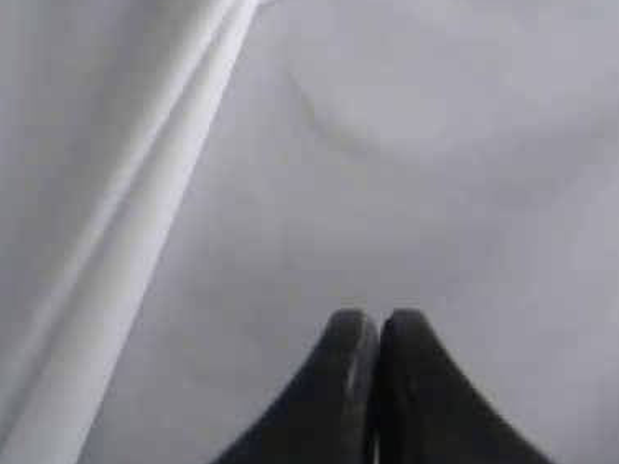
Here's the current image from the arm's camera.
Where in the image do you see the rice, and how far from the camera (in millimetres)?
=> Not found.
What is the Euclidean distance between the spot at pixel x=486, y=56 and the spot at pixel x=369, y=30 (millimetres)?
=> 128 millimeters.
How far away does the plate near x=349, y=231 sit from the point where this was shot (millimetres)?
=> Not in the image.
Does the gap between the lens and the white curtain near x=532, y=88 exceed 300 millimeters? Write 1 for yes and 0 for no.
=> 1
